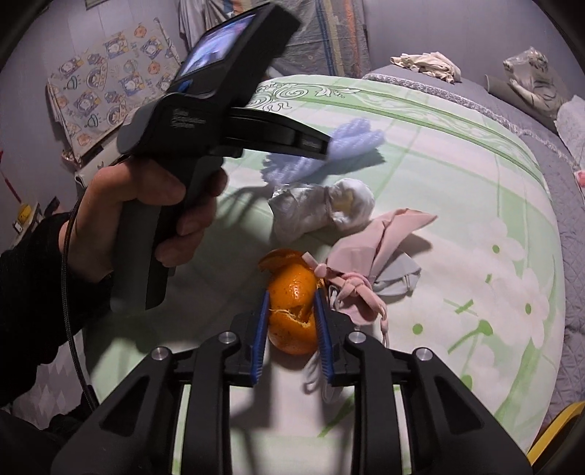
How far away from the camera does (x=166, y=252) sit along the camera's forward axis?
0.12 m

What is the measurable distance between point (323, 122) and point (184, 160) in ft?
0.87

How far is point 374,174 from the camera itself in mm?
222

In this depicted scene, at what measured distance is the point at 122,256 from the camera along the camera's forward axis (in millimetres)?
107

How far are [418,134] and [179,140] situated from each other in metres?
0.31

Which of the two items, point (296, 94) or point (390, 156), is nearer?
point (390, 156)

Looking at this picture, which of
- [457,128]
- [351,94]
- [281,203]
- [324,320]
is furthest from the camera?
[351,94]

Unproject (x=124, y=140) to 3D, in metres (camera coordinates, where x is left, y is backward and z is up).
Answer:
(0.083, -0.081, 0.048)

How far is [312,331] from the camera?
0.361 feet

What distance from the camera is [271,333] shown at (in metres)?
0.12

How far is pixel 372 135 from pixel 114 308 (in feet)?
0.96

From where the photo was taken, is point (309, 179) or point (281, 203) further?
point (309, 179)

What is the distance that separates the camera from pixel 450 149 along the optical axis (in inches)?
9.07

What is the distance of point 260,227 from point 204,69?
13.8 cm

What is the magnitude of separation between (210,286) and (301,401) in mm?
110

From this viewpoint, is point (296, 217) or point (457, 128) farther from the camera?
point (457, 128)

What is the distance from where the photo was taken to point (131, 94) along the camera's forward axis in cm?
164.2

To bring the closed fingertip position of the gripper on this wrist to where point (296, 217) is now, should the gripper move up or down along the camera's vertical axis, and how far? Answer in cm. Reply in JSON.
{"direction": "up", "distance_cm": 5.2}

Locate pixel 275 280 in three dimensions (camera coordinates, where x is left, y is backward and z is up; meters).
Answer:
(0.010, -0.128, -0.025)

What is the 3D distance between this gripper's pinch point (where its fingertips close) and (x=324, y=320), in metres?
0.04

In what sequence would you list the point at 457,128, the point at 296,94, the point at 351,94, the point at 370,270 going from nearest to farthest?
the point at 370,270
the point at 457,128
the point at 351,94
the point at 296,94

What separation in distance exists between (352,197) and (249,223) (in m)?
0.10

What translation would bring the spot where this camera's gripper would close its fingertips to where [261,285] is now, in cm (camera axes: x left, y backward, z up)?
(2.4, -3.4, 0.1)

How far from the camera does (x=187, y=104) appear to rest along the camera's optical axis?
2.97 inches

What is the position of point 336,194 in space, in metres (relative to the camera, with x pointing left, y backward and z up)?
(-0.031, -0.157, 0.031)

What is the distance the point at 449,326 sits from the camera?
11.6 cm

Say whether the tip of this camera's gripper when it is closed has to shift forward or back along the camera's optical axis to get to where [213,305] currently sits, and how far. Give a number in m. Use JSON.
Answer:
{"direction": "forward", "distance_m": 0.028}
